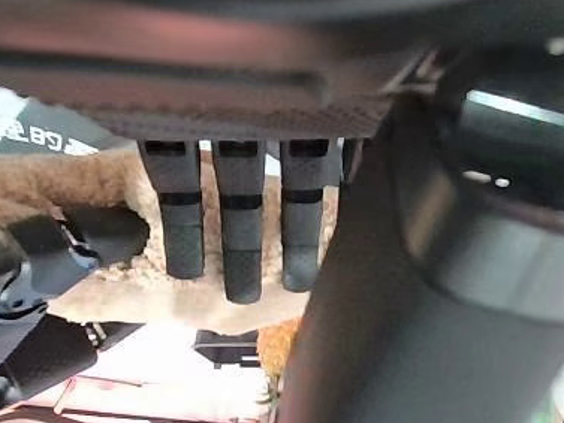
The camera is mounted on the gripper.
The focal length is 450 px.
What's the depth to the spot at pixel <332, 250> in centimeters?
approx. 7.3 cm
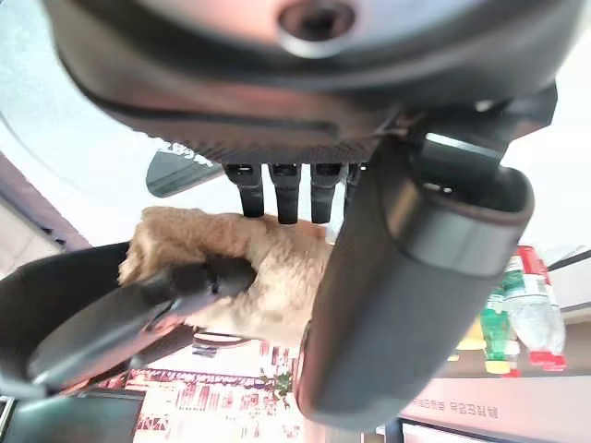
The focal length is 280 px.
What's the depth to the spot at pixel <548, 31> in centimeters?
approx. 4.3 cm
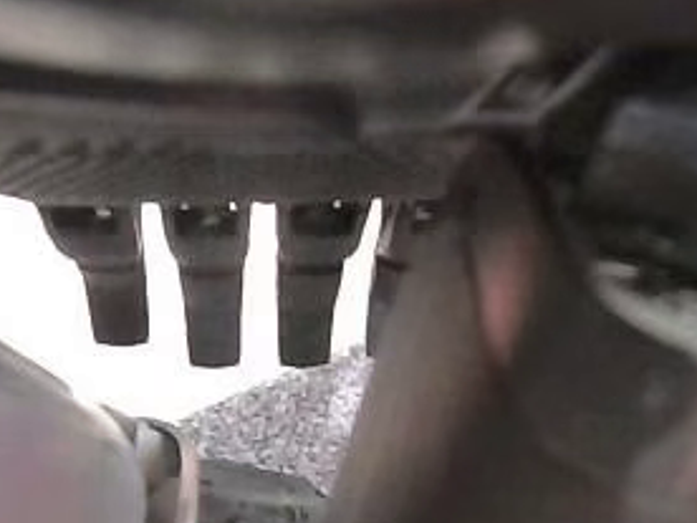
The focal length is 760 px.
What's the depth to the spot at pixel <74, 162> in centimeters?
approx. 7.8 cm
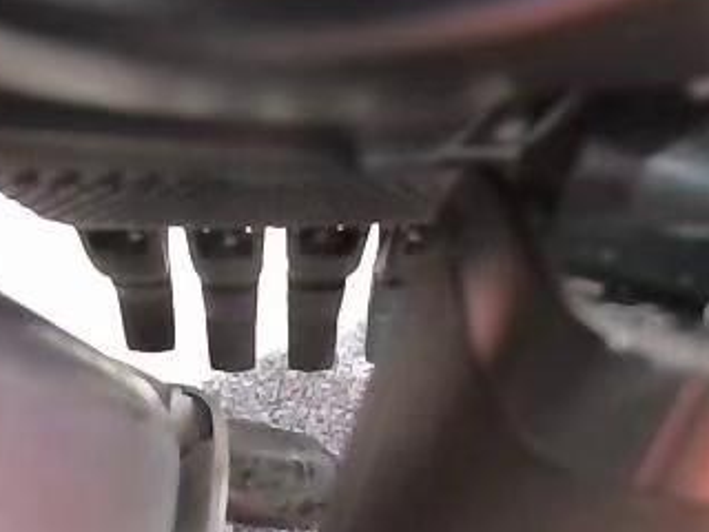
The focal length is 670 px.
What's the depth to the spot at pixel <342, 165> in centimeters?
approx. 6.9 cm
